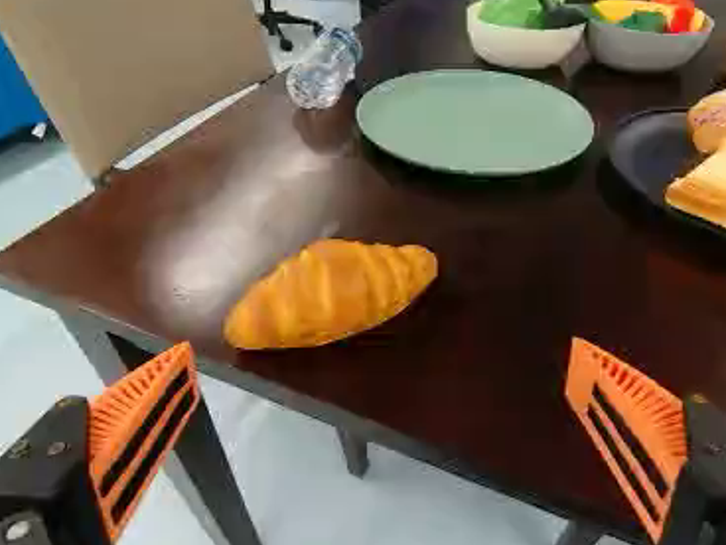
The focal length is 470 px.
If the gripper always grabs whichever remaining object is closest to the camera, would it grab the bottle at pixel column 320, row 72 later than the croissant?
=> Yes
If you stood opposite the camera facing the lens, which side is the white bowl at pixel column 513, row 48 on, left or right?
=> Left
